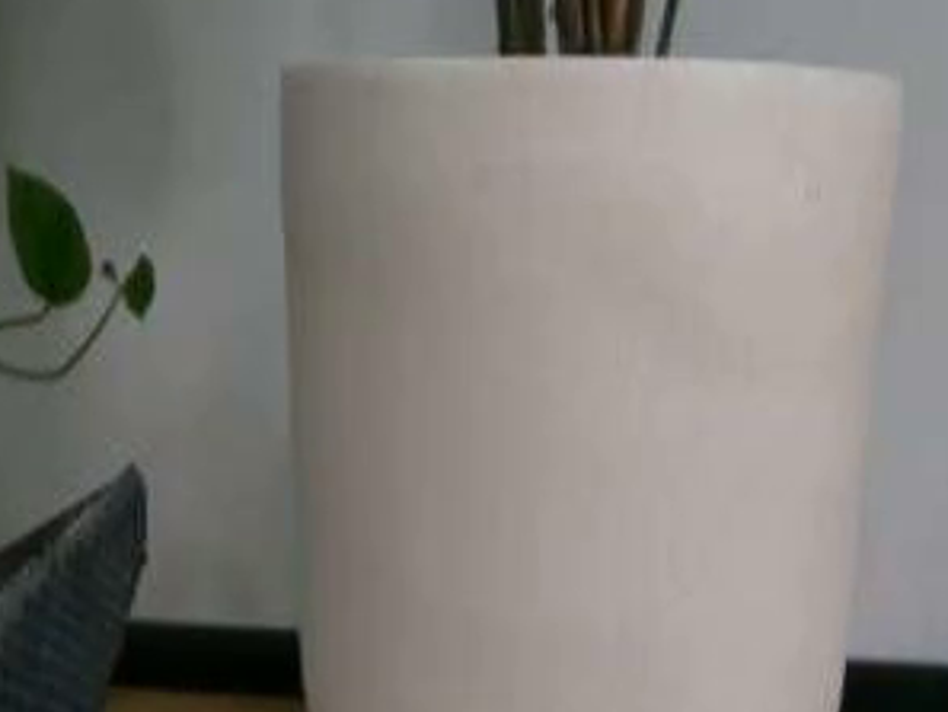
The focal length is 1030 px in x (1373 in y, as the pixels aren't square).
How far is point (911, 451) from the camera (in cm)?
107.6
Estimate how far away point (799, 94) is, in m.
0.542
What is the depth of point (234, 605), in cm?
117.2
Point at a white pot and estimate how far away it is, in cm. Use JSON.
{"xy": [585, 282], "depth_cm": 53.8}
